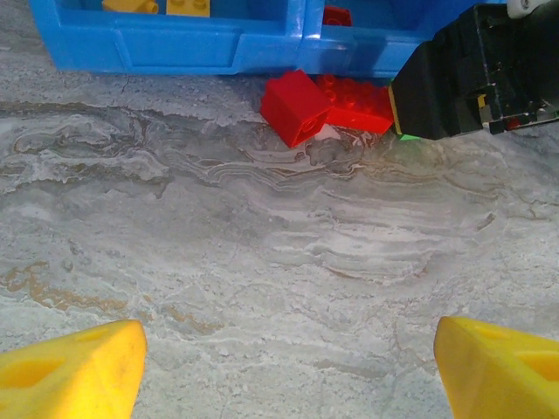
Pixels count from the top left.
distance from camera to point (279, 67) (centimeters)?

about 24.7 centimeters

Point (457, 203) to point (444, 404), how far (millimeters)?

about 147 millimeters

